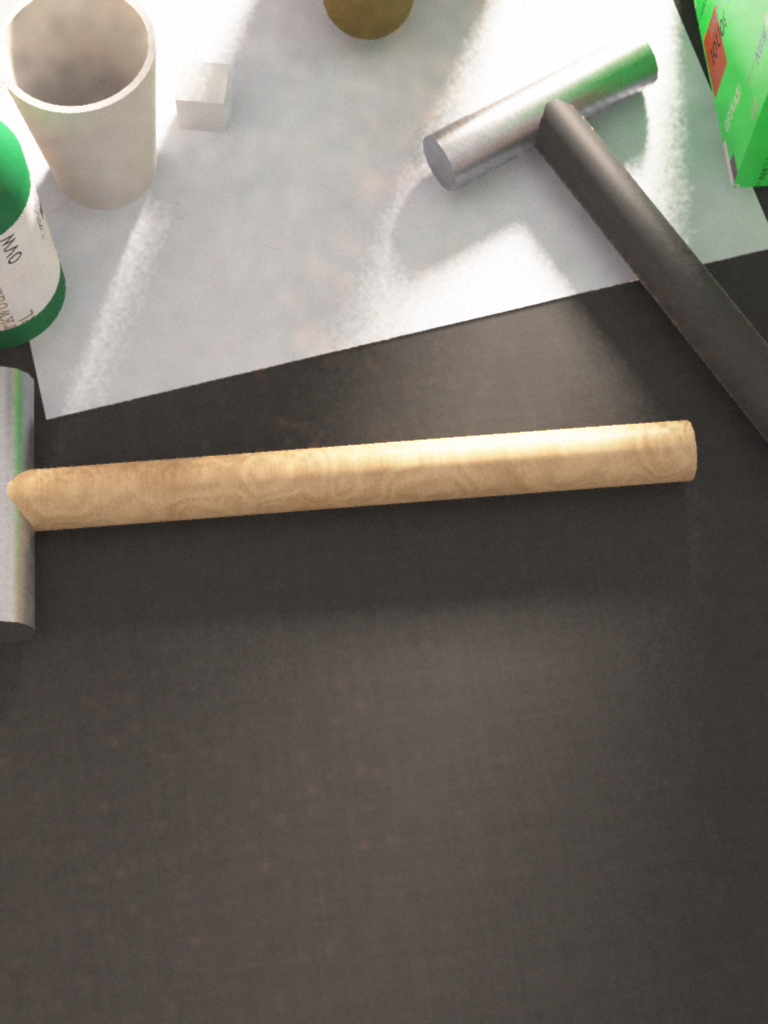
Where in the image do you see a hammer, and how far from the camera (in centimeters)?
(611, 199), 69.1 centimeters

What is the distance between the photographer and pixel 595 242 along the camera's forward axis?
2.331 ft

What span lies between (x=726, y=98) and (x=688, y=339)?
0.121 metres

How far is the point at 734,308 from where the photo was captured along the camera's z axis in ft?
2.204

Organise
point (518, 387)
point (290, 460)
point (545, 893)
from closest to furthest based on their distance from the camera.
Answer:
point (545, 893)
point (290, 460)
point (518, 387)

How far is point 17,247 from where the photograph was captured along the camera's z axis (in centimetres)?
63.0

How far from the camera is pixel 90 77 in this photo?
2.297 feet

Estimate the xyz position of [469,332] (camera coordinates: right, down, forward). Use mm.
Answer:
(37, -78, 693)

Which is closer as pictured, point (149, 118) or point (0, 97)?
point (149, 118)

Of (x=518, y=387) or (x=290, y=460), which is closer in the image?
(x=290, y=460)

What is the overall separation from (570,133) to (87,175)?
21.1 cm

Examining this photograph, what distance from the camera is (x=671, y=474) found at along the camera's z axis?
0.650 m

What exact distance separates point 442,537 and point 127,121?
213 mm

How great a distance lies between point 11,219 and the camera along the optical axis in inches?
24.20

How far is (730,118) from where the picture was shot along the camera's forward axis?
0.715m

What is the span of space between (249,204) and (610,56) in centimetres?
17.5

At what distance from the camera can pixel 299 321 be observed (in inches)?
27.30

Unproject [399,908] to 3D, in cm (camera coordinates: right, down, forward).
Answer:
(0.6, 14.9, 59.9)
